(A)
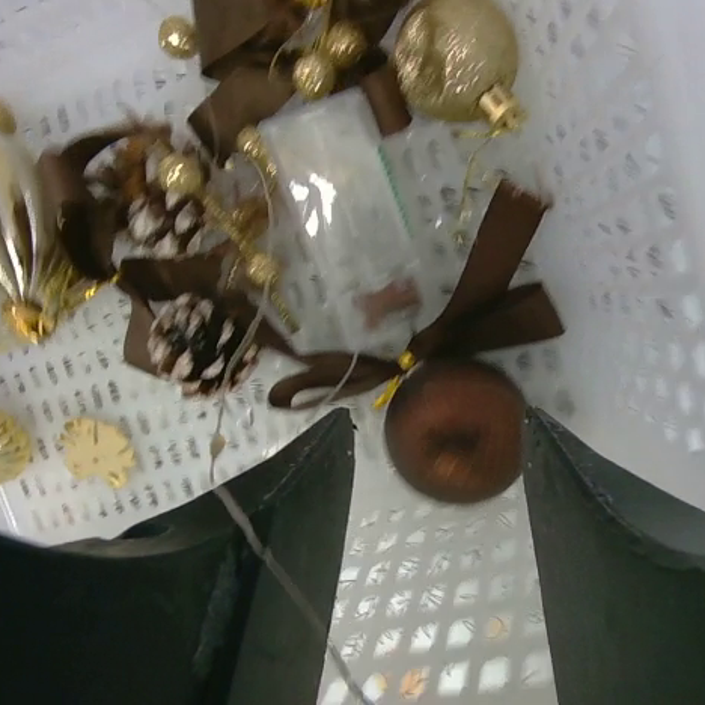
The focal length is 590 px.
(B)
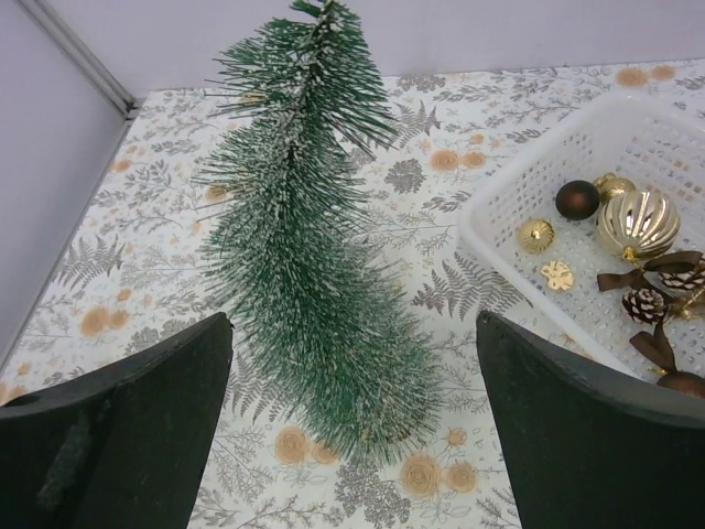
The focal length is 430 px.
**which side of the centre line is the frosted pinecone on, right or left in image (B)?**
right

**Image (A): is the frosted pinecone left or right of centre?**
left

